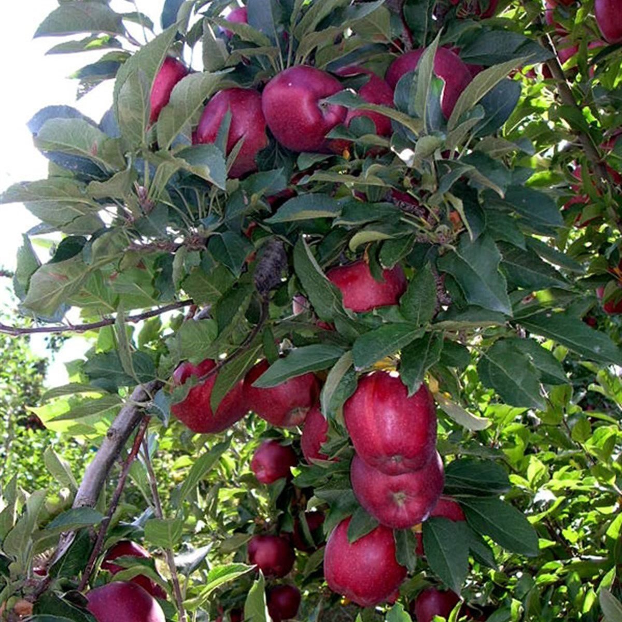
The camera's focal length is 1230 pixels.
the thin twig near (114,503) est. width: 0.3 inches
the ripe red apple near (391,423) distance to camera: 38.9 inches
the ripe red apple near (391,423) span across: 3.0 inches
